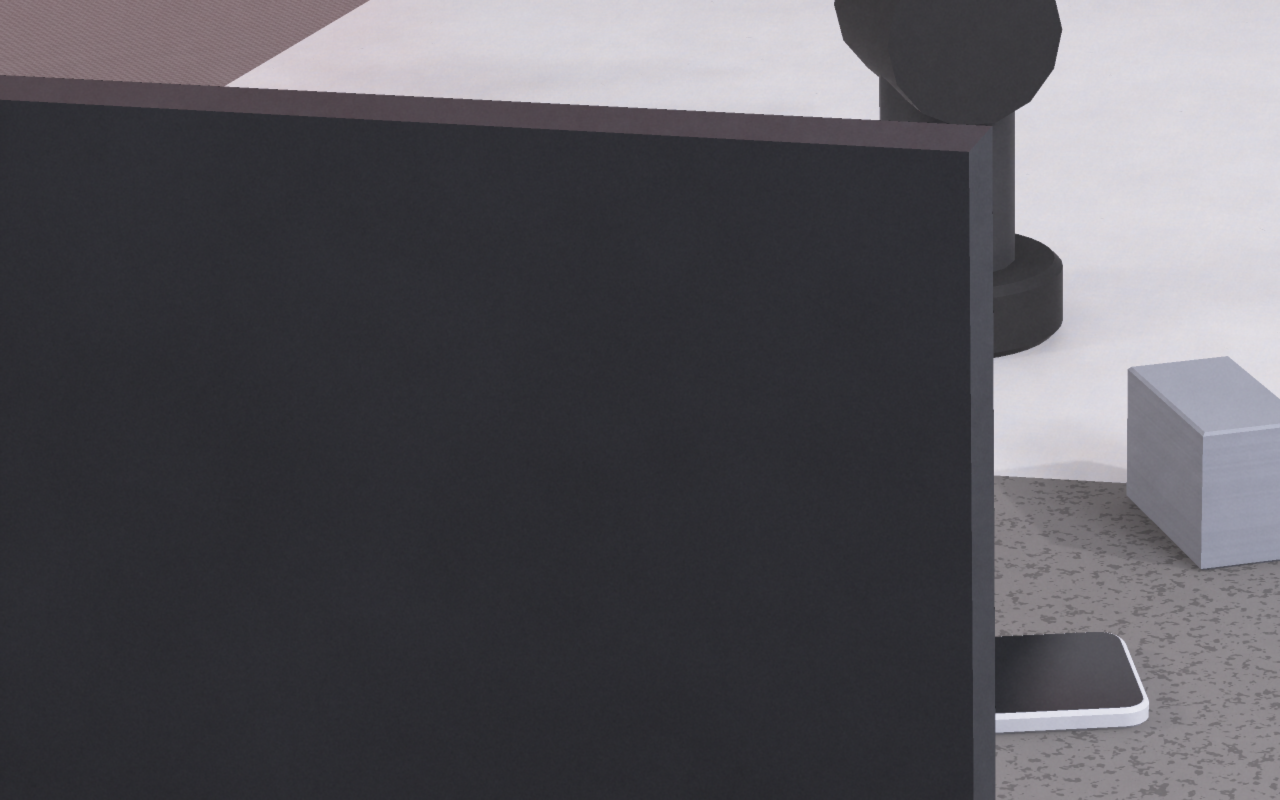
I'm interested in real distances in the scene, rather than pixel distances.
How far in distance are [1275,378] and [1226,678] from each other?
0.342 m

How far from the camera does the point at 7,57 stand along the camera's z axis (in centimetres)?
595.0

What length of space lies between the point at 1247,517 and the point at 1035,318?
282 millimetres

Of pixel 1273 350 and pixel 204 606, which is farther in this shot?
pixel 1273 350

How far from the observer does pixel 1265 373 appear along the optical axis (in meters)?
1.670

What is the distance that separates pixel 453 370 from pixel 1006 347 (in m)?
0.937

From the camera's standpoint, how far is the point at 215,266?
79.9cm

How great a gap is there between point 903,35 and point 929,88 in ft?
0.093

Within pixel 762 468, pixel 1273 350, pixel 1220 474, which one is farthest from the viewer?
pixel 1273 350

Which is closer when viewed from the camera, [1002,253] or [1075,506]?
[1075,506]

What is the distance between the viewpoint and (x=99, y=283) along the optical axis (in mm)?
810

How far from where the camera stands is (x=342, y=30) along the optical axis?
7.771ft

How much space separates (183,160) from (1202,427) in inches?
28.31

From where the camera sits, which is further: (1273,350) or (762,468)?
(1273,350)

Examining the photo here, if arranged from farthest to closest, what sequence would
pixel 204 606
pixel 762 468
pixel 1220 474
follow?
pixel 1220 474 > pixel 204 606 > pixel 762 468

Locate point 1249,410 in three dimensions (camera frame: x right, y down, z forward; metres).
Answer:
(0.242, 0.004, 1.450)

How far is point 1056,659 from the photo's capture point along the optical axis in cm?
135.1

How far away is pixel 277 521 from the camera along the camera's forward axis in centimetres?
81.5

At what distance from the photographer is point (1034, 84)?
1.671 metres

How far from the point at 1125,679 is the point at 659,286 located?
0.604 meters

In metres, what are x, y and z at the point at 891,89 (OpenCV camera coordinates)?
(0.117, -0.144, 1.694)

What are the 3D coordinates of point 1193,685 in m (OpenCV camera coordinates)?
(0.204, 0.105, 1.344)

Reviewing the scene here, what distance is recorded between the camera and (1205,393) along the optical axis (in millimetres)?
1471
